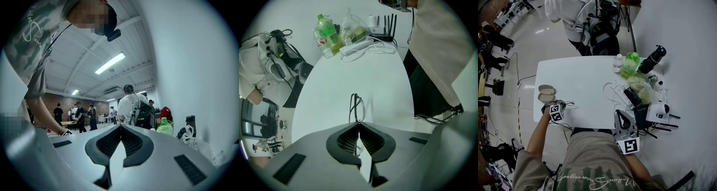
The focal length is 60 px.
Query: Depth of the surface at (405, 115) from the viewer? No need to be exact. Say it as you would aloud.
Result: Fifteen centimetres.
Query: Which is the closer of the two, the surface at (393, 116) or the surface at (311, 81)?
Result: The surface at (393, 116).
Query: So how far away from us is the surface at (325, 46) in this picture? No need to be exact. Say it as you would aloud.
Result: Twenty-seven centimetres.
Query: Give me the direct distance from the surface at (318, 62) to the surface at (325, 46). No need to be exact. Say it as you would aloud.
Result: Fifteen centimetres.
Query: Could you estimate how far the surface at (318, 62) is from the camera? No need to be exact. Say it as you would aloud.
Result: Thirty-six centimetres.
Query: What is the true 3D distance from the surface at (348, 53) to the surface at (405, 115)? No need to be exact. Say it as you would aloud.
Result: Forty-two centimetres.
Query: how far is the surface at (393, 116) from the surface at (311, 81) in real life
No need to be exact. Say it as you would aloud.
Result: Forty-five centimetres.
